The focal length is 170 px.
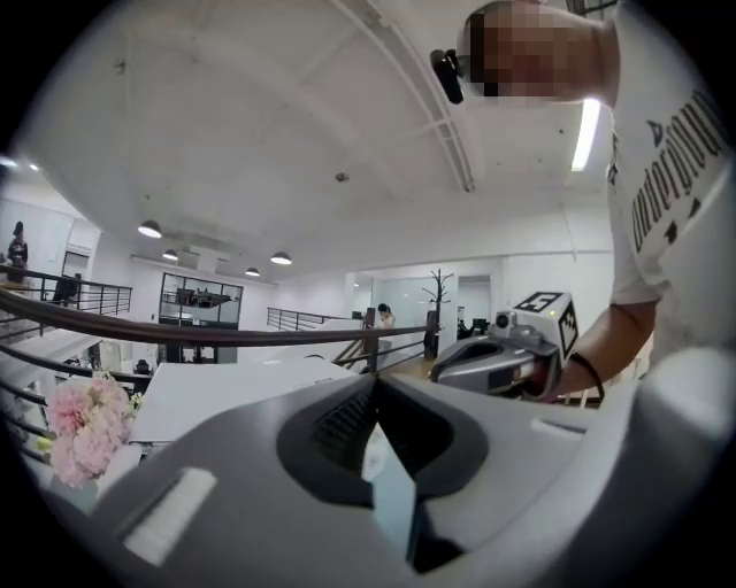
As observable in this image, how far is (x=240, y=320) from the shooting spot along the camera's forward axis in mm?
6102

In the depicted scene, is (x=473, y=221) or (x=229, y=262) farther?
(x=229, y=262)

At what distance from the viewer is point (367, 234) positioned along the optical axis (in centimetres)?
393.4

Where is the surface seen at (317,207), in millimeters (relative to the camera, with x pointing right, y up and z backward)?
(-1296, 2074, -3888)

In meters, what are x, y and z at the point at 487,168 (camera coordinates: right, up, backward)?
(1.896, 2.025, -2.149)

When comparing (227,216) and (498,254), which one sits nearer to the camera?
(498,254)

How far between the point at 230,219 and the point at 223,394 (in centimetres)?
599.0

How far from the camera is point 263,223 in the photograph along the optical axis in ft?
14.585

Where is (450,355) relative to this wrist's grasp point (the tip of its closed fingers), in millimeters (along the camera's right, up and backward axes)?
(85, -22, -76)

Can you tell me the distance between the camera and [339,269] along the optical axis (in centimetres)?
440.9

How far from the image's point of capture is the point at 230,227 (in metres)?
4.547

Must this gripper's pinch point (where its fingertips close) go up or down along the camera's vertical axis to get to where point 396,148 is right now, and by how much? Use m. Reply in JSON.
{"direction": "up", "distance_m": 2.279}

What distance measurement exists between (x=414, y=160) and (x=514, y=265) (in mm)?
2324

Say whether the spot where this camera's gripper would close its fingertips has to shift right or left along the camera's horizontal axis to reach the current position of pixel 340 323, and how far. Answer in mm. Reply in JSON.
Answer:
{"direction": "left", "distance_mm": 588}

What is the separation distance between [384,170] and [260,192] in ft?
9.195

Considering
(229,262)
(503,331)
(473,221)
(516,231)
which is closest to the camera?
(503,331)

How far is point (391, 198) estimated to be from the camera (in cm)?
347.4

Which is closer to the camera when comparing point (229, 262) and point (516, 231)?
point (516, 231)

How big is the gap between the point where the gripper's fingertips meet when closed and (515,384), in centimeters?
15.3

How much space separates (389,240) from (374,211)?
89.3 centimetres

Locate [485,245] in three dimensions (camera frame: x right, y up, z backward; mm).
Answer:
(1866, 758, -2459)

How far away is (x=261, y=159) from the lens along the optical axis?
2.334 meters

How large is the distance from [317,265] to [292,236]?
1.515 meters

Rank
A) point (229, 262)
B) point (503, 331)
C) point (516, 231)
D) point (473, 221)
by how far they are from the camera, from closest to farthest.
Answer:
point (503, 331), point (516, 231), point (473, 221), point (229, 262)

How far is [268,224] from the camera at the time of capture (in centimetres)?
452.7

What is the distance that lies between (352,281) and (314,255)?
149.8 cm

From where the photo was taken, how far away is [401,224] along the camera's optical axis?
342.9 cm
